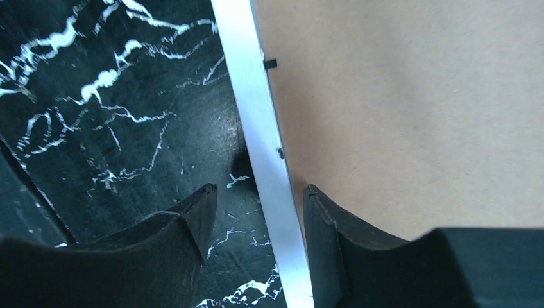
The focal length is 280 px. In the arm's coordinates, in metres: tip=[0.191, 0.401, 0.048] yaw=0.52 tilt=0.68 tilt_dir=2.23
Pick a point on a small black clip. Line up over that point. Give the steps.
Small black clip: at (271, 63)
Spot straight below the gripper: (263, 176)
Offset right in the image ≈ 0.005 m
Offset up in the image ≈ 0.067 m
Image right, in the arm's axes = (cos(yaw), sin(yaw)) = (cos(0.52), sin(0.52)) = (0.868, 0.497)
Image up, in the arm's axes = (-sin(yaw), cos(yaw)) = (-0.497, 0.868)
Move = offset right × image right + offset up × image up = 0.005 × (0.868, 0.497) + 0.067 × (-0.497, 0.868) = (-0.029, 0.061) m
New position = tip + move = (0.191, 0.401) + (-0.029, 0.061) = (0.162, 0.462) m
Distance to move = √((-0.029)² + 0.061²) = 0.068 m
Lined up already (within 0.02 m)? 0.068 ≥ 0.02, so no
